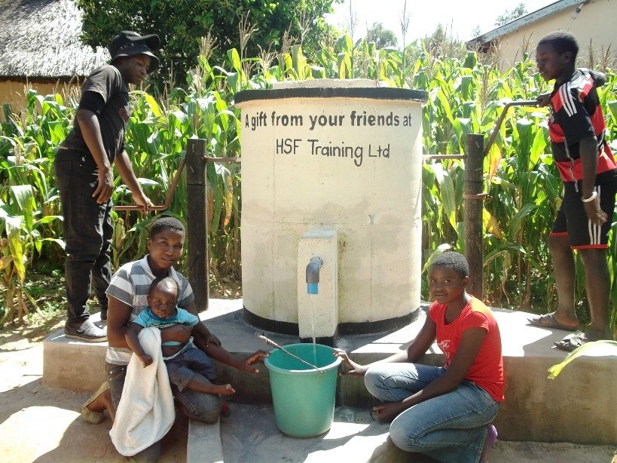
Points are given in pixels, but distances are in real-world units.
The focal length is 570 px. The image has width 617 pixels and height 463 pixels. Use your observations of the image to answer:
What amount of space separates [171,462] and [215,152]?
2.70 meters

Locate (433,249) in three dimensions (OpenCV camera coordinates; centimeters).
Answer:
(102, 15, 464)

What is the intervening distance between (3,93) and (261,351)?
1421 centimetres

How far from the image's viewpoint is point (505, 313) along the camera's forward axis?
3879mm

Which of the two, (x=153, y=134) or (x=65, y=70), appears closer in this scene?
(x=153, y=134)

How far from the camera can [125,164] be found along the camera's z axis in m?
3.71

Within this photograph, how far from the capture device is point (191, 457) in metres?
2.49

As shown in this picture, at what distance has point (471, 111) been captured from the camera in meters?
4.57

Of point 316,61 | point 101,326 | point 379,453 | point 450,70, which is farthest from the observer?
point 316,61

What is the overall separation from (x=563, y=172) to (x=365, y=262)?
4.08ft

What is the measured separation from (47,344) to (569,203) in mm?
3189

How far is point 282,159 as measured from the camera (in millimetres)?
3371

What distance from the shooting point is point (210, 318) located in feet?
12.7

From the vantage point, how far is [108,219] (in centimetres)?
362

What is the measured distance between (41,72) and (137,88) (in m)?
6.32

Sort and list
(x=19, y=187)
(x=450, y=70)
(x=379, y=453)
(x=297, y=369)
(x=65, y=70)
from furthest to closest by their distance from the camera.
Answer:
(x=65, y=70), (x=450, y=70), (x=19, y=187), (x=297, y=369), (x=379, y=453)

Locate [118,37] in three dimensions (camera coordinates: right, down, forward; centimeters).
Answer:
(-118, -121, 352)

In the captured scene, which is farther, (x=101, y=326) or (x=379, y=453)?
(x=101, y=326)

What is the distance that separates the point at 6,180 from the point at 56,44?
11071 mm

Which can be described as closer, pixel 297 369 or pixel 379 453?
pixel 379 453

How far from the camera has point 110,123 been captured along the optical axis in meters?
3.40

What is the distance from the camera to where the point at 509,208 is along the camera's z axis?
14.6 feet

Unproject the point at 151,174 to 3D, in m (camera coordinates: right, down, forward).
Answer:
(-1.43, -0.52, 5.13)
